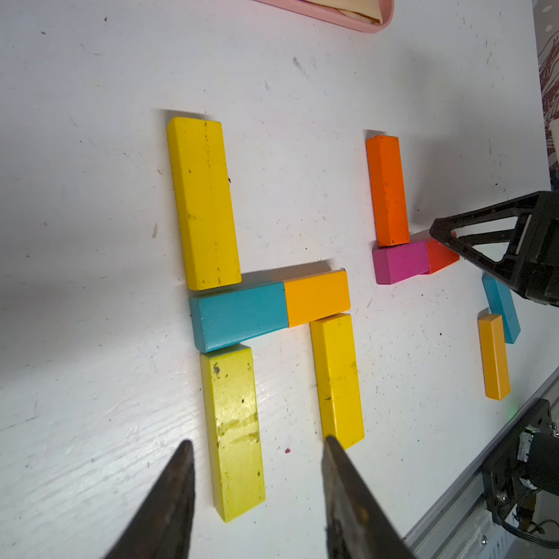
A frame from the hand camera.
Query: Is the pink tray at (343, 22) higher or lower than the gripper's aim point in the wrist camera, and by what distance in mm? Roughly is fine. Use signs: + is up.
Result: 144
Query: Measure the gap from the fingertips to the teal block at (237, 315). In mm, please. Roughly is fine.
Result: 95
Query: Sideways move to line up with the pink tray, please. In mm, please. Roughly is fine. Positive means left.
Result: -72
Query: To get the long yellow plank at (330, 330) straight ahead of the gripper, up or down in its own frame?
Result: down
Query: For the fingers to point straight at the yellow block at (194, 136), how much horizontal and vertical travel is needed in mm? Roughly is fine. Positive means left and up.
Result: (34, 73)
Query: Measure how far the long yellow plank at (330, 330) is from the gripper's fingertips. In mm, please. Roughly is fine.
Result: 142
